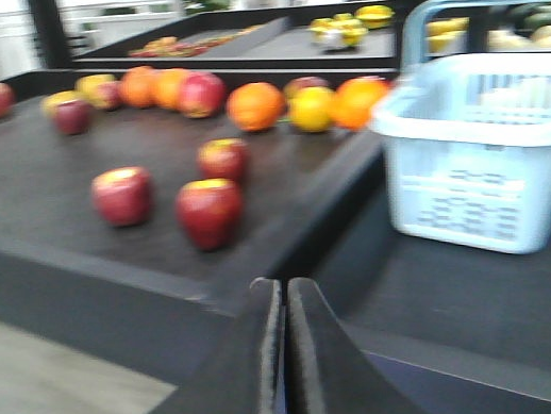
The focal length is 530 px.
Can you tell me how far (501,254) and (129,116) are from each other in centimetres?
93.8

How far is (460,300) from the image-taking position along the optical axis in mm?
512

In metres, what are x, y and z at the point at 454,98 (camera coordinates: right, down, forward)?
(0.255, -0.155, 0.744)

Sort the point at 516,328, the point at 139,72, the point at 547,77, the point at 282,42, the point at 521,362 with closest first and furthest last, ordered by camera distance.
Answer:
1. the point at 521,362
2. the point at 516,328
3. the point at 547,77
4. the point at 139,72
5. the point at 282,42

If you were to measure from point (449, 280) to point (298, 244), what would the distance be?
16.1 centimetres

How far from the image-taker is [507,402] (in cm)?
33.4

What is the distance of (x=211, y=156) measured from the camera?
750 millimetres

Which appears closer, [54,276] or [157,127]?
[54,276]

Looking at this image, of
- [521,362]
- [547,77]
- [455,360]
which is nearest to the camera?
[455,360]

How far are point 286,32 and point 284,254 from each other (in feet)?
5.175

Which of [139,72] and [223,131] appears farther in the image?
[139,72]

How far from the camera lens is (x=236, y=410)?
6.9cm

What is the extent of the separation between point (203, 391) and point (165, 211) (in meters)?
0.715

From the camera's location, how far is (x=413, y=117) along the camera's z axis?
64.2 centimetres

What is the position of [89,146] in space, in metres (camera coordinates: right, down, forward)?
(-0.383, -0.125, 1.091)

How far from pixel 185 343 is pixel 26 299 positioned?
0.747 feet

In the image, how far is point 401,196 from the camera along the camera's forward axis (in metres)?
0.597

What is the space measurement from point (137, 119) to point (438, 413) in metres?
1.016

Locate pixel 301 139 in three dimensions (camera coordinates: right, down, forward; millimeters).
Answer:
(47, -123, 957)

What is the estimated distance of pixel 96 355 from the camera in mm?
581

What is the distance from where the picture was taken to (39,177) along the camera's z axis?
3.168 feet

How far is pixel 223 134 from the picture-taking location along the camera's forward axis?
1044 millimetres

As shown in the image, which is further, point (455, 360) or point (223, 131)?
point (223, 131)
